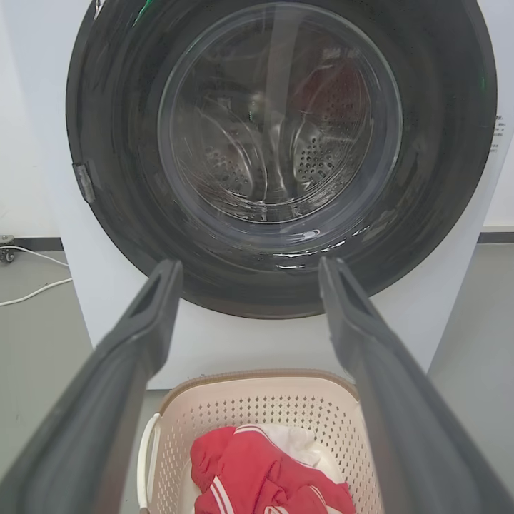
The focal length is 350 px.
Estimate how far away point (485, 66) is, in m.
0.360
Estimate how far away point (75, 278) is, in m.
0.526
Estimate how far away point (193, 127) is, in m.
0.456
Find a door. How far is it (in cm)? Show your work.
Position in the image: (445, 143)
Opposite edges: (73, 159), (486, 159)
Apparent size = 486 - 73 = 413 px
Actual size: about 48.9 cm
Depth = focal length * actual size / apparent size = 350 * 48.9 / 413 = 41.4 cm
